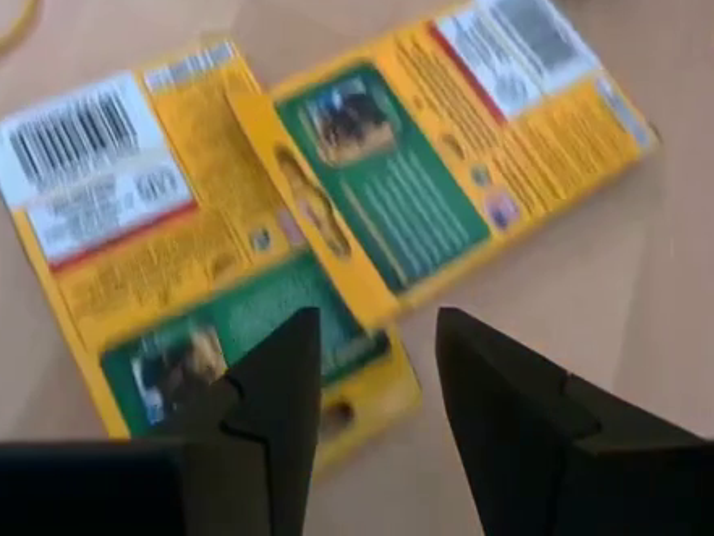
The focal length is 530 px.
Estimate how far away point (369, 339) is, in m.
0.131
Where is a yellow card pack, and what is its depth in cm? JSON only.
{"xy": [178, 268], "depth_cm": 13.0}
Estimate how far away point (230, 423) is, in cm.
6.0
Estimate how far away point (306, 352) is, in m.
0.083
